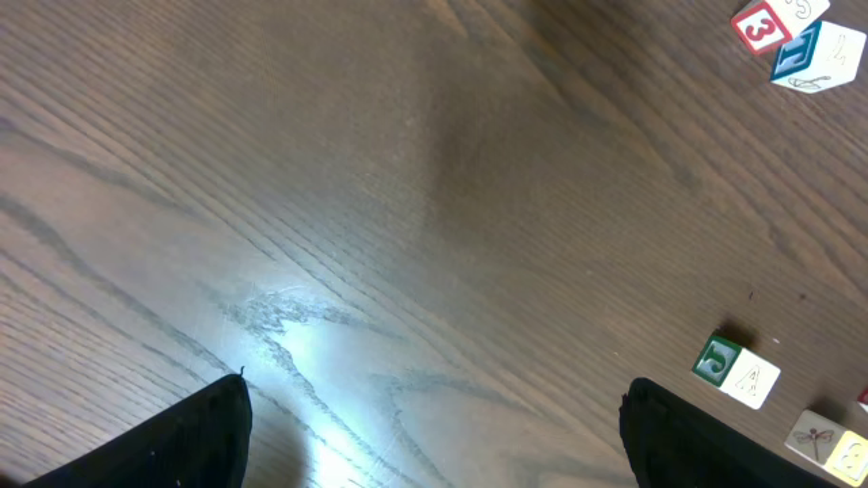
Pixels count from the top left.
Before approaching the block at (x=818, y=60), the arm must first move 22.6 centimeters to the right and 5.7 centimeters up.
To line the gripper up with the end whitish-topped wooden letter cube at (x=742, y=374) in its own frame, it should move 18.9 centimeters to the right and 11.9 centimeters down.
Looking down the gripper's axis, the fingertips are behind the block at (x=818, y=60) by 21.0 centimeters.
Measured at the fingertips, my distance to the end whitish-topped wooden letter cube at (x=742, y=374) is 26.2 centimeters.
